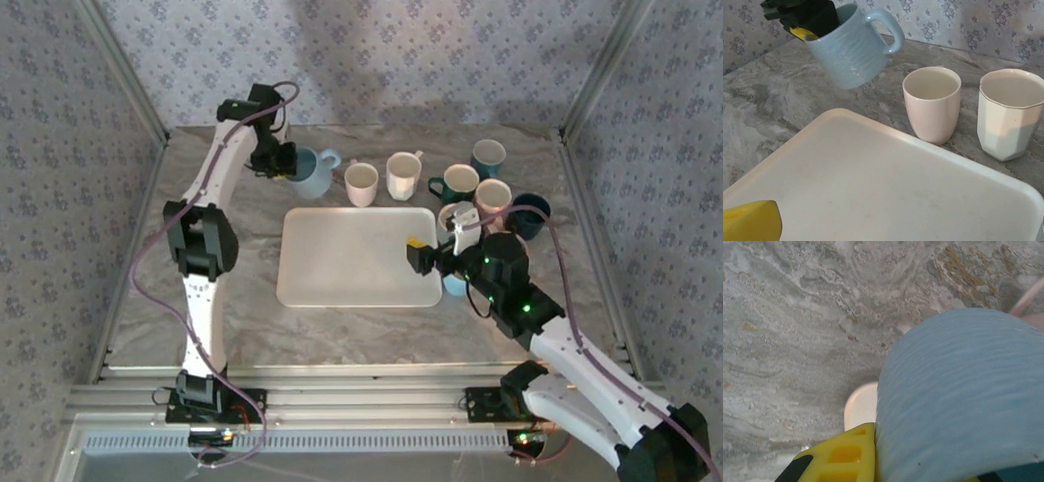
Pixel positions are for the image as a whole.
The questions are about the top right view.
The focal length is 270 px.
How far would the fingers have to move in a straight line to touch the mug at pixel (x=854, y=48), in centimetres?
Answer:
29.5 cm
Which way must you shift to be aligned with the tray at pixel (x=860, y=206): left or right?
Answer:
Left
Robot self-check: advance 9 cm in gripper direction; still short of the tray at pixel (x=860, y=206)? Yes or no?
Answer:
Yes
